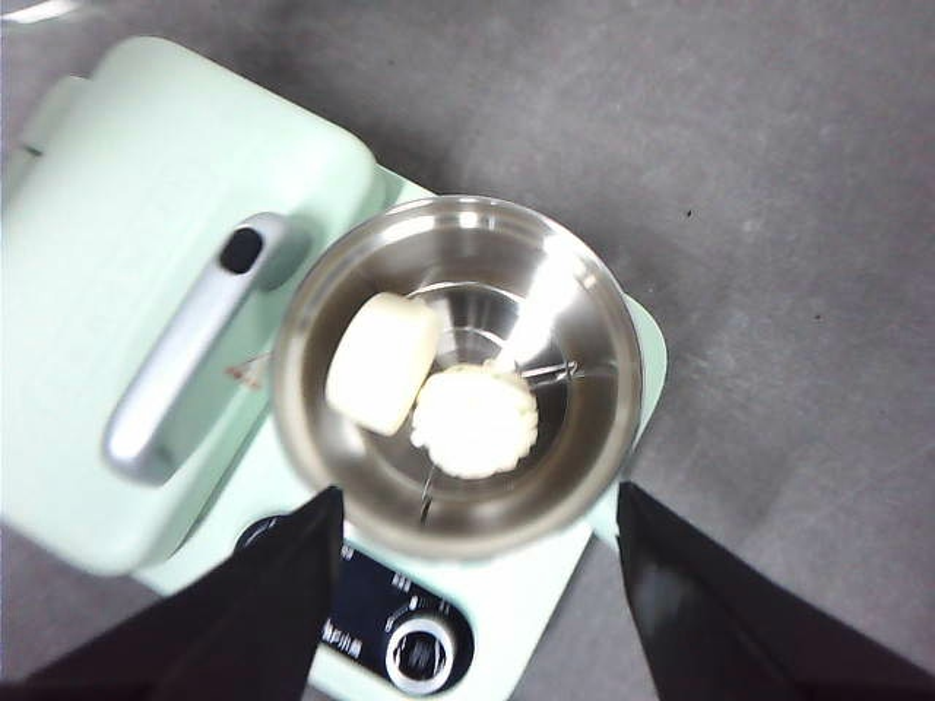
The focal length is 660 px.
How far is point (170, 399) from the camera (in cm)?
28.8
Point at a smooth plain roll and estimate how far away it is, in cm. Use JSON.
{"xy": [387, 346], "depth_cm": 28.7}
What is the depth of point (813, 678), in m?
0.07
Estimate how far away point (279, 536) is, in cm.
10.0
